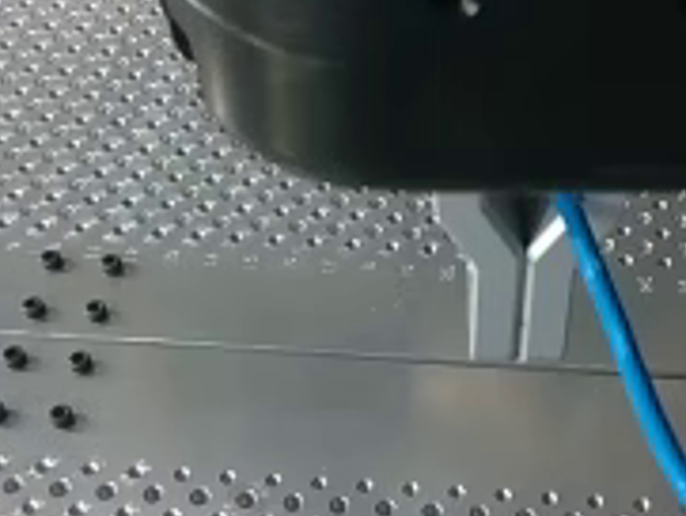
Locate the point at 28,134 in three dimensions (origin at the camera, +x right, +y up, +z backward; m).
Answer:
(-0.173, 0.068, -0.654)

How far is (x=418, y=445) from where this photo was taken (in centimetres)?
51.0

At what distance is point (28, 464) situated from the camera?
51.2 centimetres

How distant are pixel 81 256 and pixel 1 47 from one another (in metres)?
0.183

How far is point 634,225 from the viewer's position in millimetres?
592

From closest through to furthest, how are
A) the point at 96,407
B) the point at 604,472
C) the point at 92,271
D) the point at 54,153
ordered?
1. the point at 604,472
2. the point at 96,407
3. the point at 92,271
4. the point at 54,153

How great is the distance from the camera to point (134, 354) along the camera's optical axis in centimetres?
55.0

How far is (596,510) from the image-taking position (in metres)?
0.485

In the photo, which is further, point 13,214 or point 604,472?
point 13,214

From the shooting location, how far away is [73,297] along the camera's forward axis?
0.575 metres

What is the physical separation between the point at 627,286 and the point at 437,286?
9.5 cm

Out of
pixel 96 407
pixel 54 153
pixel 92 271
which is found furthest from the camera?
pixel 54 153

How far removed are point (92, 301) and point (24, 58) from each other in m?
0.200

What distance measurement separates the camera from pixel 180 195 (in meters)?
0.619

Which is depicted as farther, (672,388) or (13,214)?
(13,214)

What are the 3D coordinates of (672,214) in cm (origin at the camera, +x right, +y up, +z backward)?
(17.4, 2.3, -59.6)

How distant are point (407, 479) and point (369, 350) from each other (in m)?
0.072

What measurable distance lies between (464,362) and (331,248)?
9.7 centimetres

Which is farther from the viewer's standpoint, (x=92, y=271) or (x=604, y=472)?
(x=92, y=271)

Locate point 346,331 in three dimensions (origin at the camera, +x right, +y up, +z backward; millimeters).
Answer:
(2, -36, -554)

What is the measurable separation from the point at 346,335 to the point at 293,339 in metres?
0.025

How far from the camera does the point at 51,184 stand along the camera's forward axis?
0.628 m

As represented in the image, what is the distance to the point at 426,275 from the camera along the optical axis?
575mm
